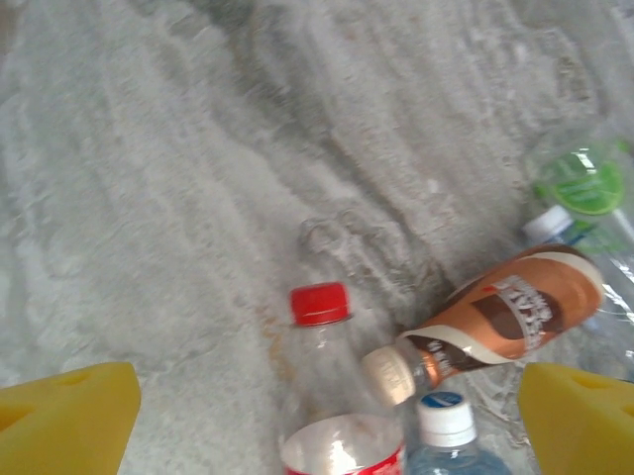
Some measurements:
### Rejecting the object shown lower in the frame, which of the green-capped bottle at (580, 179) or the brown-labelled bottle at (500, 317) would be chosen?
the green-capped bottle

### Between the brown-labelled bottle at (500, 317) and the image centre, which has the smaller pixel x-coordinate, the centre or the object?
the centre

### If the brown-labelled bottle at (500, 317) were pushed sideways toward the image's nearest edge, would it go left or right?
right

